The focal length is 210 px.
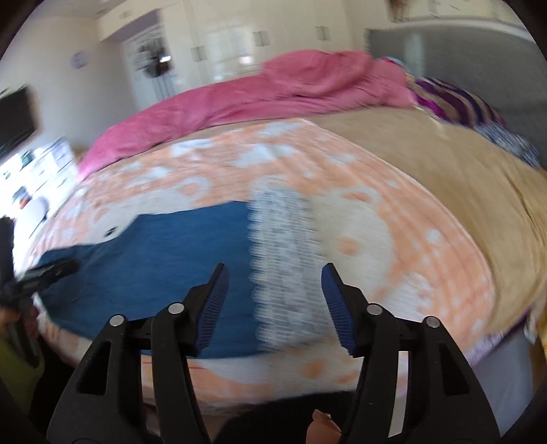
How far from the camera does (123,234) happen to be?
0.29m

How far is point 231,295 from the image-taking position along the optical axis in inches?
7.48

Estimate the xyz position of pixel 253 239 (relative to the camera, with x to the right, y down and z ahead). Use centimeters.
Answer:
(-2.2, 2.5, 23.9)

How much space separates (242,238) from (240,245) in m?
0.01

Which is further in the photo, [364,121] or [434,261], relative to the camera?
[364,121]

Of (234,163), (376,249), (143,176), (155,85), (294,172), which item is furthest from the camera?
(155,85)

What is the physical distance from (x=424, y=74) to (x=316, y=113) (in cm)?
99.7

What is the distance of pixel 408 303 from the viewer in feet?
0.50

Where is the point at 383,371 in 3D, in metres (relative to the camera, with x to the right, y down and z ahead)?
(0.033, 0.046, 0.044)

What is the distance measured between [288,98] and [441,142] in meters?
0.57

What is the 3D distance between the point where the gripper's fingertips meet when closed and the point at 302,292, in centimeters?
7.1

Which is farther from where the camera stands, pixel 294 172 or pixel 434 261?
pixel 294 172

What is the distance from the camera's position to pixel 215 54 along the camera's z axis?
1989 millimetres

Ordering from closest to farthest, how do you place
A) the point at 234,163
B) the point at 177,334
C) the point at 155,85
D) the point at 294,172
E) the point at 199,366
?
the point at 177,334
the point at 199,366
the point at 294,172
the point at 234,163
the point at 155,85

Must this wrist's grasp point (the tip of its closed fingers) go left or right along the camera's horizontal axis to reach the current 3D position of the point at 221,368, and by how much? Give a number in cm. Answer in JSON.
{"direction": "left", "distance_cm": 4.8}

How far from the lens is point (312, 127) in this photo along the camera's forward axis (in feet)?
1.89

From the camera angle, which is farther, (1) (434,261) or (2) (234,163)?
(2) (234,163)

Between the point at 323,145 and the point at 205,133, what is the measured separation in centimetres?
52.6

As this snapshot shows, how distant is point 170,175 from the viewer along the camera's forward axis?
483 millimetres

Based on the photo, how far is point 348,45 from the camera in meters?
1.93

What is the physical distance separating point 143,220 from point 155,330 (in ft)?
1.04

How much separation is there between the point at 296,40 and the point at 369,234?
2819mm

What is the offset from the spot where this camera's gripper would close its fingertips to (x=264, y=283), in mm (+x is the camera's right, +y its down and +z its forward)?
(-10, 26, 64)

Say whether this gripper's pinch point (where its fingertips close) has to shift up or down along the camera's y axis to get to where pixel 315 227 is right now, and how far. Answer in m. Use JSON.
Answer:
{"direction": "up", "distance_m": 0.025}

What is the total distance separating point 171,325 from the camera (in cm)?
6.2

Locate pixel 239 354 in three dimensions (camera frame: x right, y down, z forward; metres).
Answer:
(-0.030, 0.119, 0.154)

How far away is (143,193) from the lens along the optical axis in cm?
44.3
